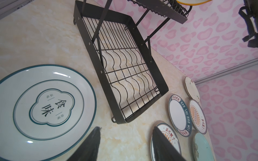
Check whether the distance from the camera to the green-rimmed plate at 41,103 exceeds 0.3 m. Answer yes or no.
No.
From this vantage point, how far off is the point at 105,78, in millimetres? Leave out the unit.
256
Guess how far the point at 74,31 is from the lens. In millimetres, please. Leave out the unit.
334
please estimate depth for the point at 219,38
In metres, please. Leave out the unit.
0.546
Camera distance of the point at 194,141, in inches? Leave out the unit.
18.8
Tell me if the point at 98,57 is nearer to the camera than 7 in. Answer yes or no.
No.
